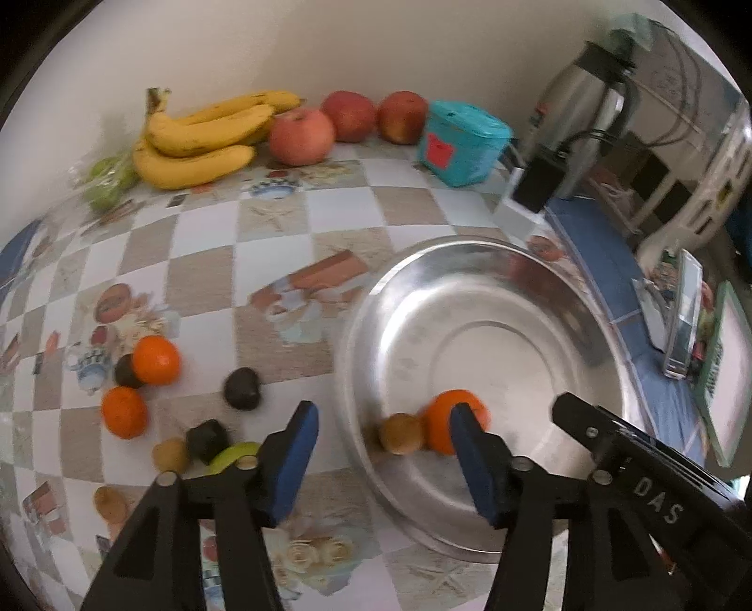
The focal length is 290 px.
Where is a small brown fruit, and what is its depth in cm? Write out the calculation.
Position in the image: (401, 432)
Opposite edges: (378, 434), (423, 433)
Span in pixels = √((423 - 378)² + (434 - 433)²) = 45 px
Real span ≈ 2.6 cm
Distance from the camera = focal length · real span / span in pixels = 290 · 2.6 / 45 = 16.8 cm
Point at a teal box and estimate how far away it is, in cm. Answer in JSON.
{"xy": [462, 141], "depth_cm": 24.1}
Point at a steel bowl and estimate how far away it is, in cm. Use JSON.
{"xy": [469, 243], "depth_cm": 21.0}
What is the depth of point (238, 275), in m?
0.20
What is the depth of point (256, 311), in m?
0.19
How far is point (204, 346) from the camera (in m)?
0.18
